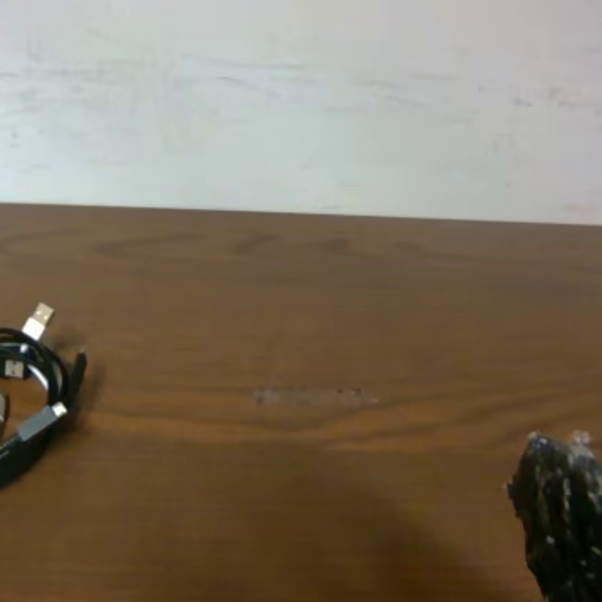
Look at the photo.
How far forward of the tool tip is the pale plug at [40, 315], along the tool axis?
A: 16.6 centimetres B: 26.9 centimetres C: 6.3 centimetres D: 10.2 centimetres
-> B
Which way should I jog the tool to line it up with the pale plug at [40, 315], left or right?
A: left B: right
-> A
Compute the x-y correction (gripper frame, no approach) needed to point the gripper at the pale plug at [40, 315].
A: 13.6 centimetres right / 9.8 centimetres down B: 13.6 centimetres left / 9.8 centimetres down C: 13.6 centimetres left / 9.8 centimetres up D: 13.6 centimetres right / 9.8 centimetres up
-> B
